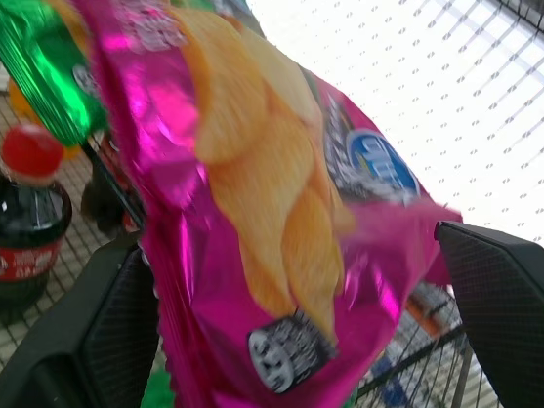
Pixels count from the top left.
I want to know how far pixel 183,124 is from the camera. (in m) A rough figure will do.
0.08

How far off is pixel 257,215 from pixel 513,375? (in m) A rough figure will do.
0.06

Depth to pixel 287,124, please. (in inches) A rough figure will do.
4

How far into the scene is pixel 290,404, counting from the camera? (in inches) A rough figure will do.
3

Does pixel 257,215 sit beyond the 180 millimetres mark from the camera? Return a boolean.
false

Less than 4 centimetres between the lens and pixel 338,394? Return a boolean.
false

